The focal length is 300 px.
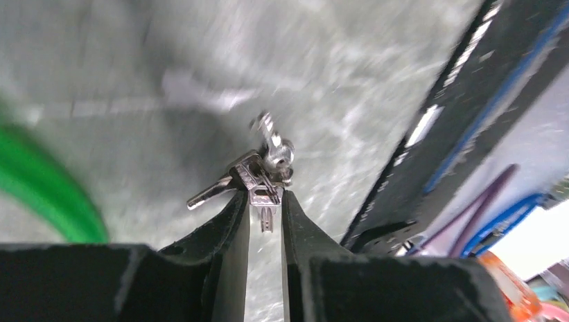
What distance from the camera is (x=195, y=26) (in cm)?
8.5

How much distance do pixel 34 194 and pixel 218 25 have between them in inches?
2.92

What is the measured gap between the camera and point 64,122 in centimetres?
8.7

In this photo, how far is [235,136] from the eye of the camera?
0.399ft

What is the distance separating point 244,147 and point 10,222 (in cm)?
8.7

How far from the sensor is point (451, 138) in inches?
8.30

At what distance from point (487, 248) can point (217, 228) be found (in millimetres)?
723

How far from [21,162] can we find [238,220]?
0.064 metres

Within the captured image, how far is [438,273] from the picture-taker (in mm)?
33

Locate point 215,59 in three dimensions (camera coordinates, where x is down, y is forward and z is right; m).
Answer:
(-0.032, 0.094, -0.022)

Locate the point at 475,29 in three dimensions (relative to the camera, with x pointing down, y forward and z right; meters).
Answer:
(-0.062, 0.142, 0.091)

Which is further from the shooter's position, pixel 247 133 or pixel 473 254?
pixel 473 254

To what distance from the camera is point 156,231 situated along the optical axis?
0.461ft

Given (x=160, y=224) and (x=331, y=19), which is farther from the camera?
(x=160, y=224)

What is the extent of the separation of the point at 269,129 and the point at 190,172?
3.7cm

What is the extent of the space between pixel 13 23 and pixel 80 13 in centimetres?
1.4

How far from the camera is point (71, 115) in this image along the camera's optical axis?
3.38 inches

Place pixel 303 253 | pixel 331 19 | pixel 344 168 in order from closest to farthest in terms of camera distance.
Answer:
pixel 303 253
pixel 331 19
pixel 344 168

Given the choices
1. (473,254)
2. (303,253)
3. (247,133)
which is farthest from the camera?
(473,254)

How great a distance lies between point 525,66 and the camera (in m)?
0.182

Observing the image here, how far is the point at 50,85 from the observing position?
7.8 centimetres

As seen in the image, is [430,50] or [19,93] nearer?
[19,93]

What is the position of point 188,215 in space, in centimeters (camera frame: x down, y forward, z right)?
(2.6, 14.2, -4.6)
